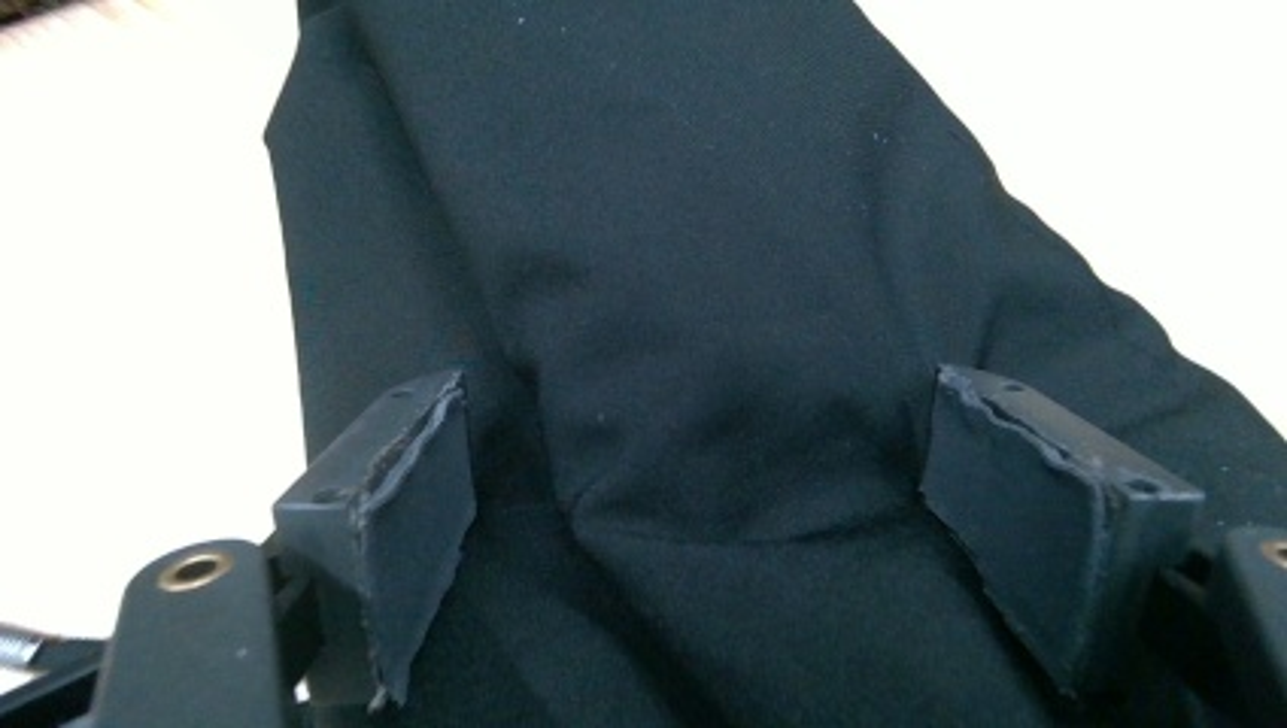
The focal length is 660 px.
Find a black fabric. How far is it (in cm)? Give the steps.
Location: (654, 207)
Edges: (302, 362), (1188, 362)
Size in the image = 1188 - 302 = 886 px
Actual size: about 17.3 cm
Depth = focal length * actual size / size in the image = 660 * 17.3 / 886 = 12.9 cm
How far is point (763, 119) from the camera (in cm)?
15.4
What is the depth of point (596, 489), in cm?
10.2
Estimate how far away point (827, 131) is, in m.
0.154
